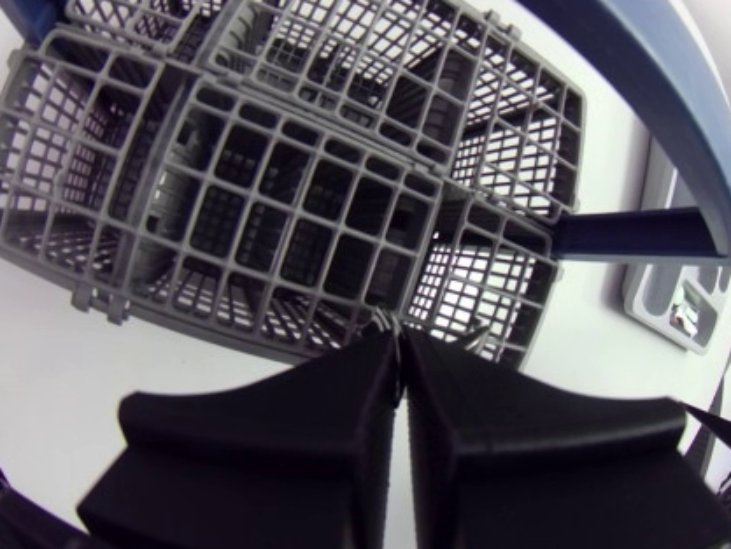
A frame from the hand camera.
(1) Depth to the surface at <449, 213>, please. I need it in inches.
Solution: 5.5 in
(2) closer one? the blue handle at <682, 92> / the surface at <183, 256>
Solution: The blue handle at <682, 92>
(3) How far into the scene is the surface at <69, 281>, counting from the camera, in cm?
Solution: 9.5 cm
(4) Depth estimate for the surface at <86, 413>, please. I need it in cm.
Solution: 20.1 cm
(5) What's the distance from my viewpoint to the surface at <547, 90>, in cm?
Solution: 15.4 cm
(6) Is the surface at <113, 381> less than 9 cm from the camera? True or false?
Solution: False
